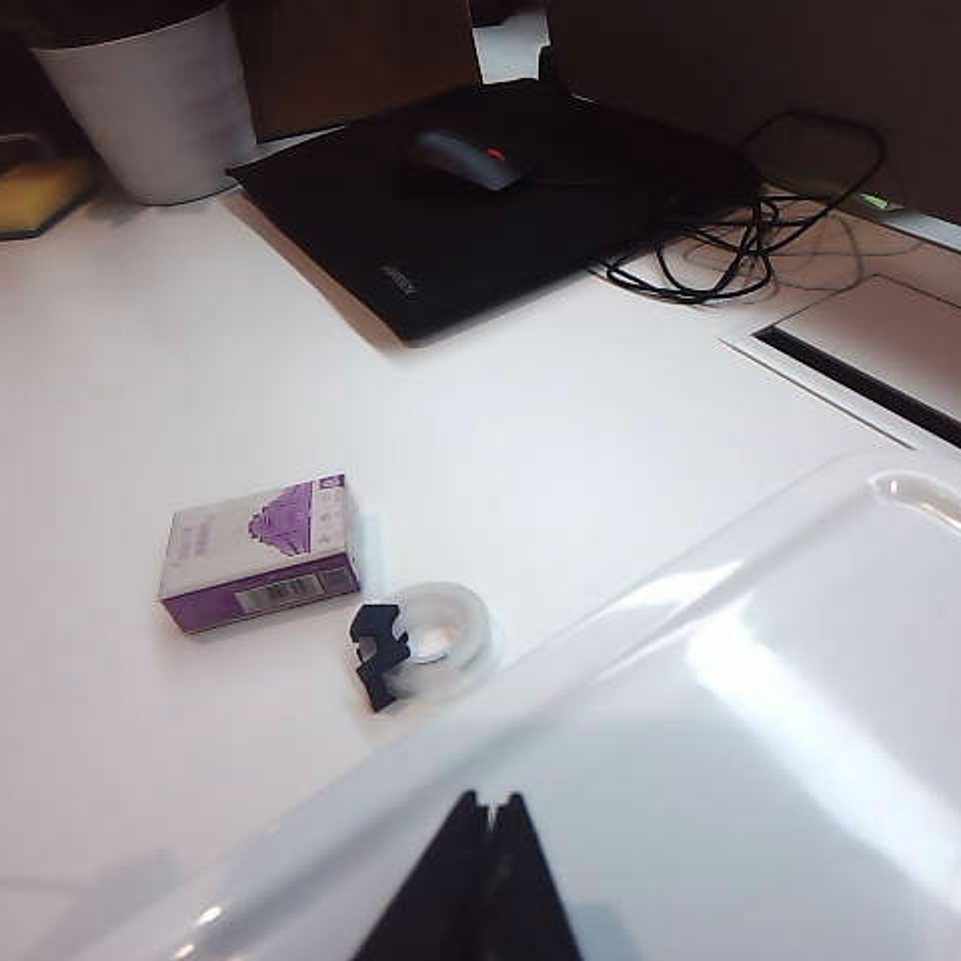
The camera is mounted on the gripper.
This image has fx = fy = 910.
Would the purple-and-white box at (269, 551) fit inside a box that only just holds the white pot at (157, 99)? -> yes
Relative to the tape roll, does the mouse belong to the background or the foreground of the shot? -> the background
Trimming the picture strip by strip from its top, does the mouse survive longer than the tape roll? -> no
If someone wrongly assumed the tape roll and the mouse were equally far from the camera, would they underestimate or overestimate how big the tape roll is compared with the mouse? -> overestimate
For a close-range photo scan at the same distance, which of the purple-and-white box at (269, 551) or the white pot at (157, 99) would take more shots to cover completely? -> the white pot
